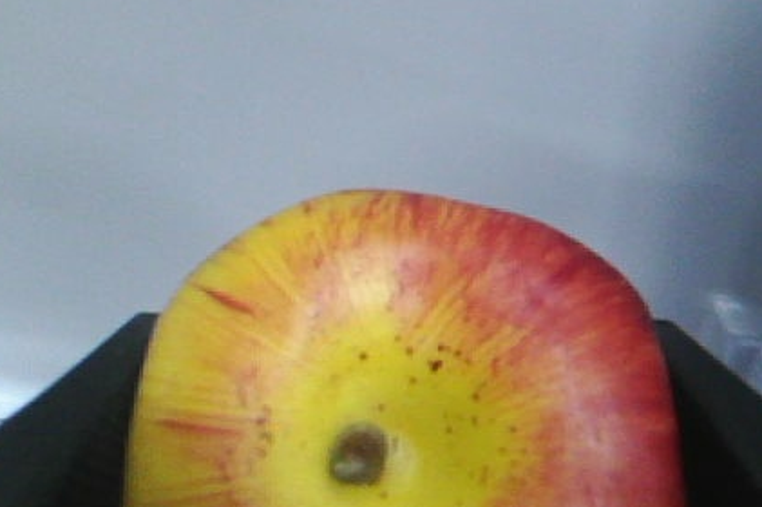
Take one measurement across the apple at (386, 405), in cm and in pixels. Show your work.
Actual size: about 5.6 cm
Opposite edges: (136, 405), (672, 405)
Apparent size = 672 - 136 = 536 px
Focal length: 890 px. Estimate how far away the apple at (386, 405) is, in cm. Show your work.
Distance from the camera = focal length * actual size / apparent size = 890 * 5.6 / 536 = 9.3 cm
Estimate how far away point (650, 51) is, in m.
0.201
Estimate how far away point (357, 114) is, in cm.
21.9
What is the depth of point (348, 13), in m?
0.204
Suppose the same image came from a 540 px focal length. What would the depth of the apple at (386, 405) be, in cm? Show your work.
Distance from the camera = focal length * actual size / apparent size = 540 * 5.6 / 536 = 5.6 cm
